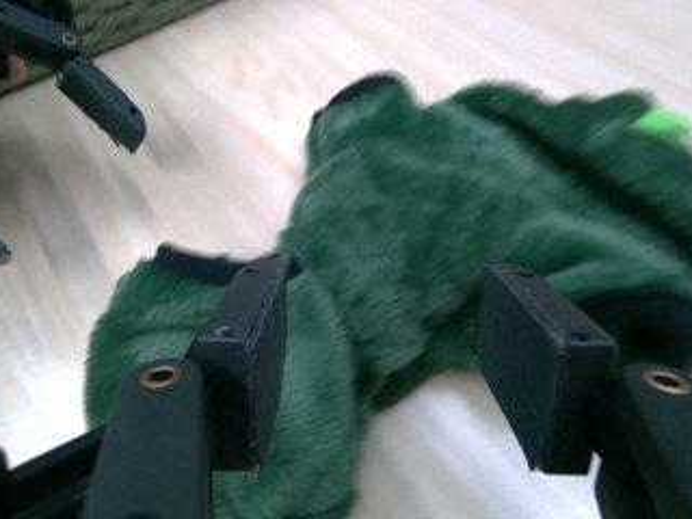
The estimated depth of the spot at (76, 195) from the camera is 0.24m.
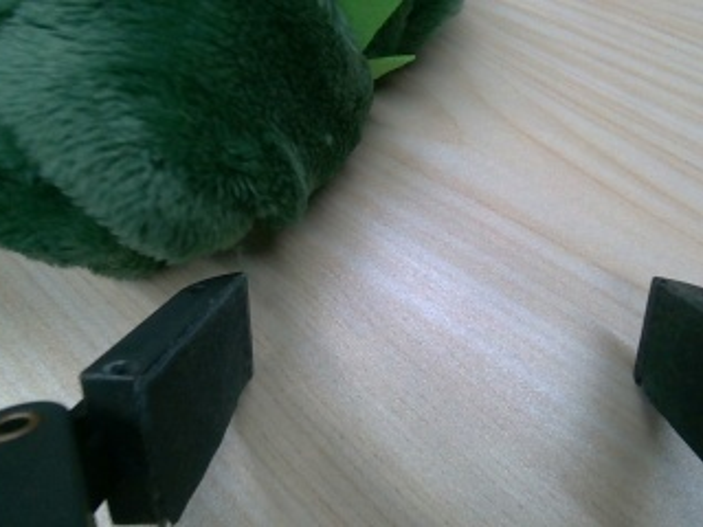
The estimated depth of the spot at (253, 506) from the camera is 0.09m.
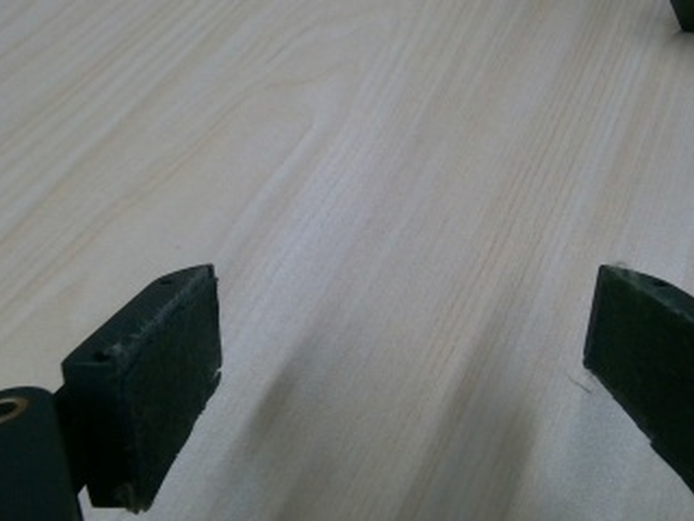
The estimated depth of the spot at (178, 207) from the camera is 0.15m.
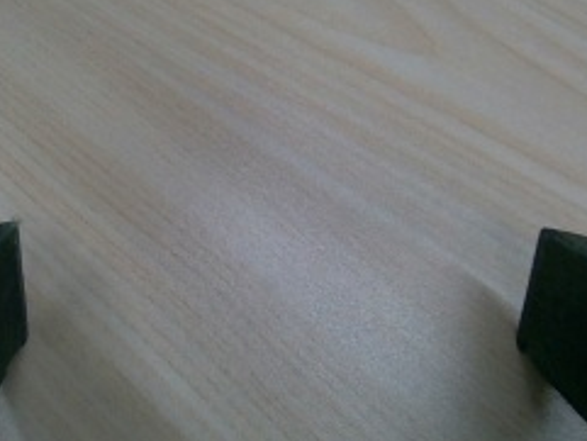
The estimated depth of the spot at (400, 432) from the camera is 0.10m.
